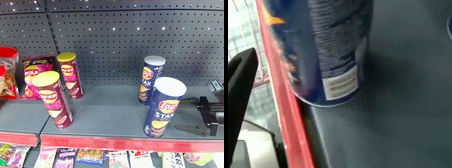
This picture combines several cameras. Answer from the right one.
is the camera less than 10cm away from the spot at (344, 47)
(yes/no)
no
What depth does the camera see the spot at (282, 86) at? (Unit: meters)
approx. 0.226m
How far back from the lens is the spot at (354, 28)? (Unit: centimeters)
approx. 13.7cm
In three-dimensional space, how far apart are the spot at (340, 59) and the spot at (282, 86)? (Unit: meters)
approx. 0.089m
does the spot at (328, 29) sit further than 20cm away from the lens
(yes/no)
no
